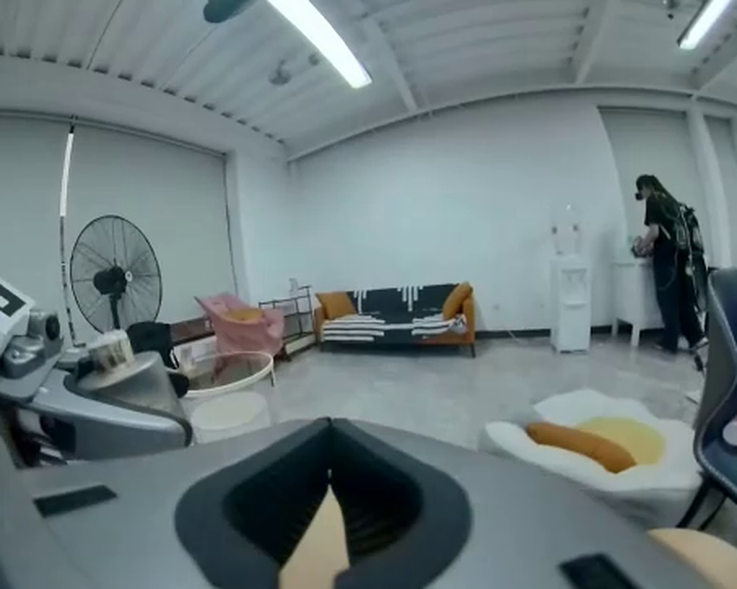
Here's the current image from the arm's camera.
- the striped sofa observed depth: 2.68 m
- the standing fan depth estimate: 1.02 m
